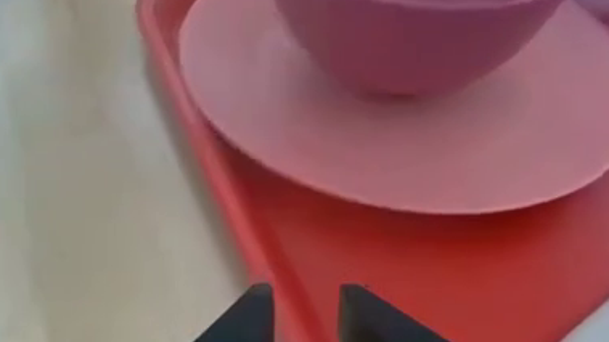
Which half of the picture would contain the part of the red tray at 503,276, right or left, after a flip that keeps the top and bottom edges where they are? Left
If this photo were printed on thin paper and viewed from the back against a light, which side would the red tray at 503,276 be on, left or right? Left
